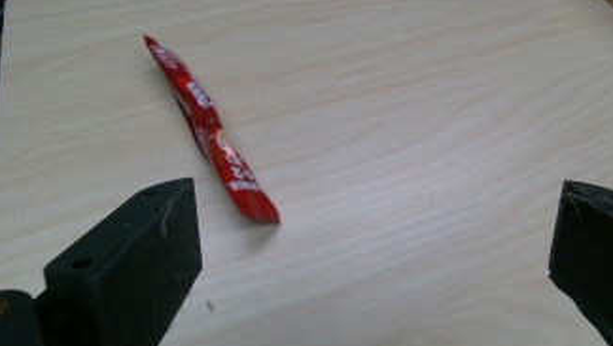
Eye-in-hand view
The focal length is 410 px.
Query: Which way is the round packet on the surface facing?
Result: It isn't round; it's long and thin.
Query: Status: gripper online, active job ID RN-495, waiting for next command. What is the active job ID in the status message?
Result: RN-495
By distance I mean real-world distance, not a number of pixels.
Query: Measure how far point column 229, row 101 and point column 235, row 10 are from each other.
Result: ~3.8 inches
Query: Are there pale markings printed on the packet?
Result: Yes, there are.
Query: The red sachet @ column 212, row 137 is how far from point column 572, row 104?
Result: ~9.1 inches
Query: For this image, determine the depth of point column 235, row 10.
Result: ~12.4 inches
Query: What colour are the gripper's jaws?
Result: The gripper's jaws are black.
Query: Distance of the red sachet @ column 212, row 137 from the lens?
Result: ~8.6 inches
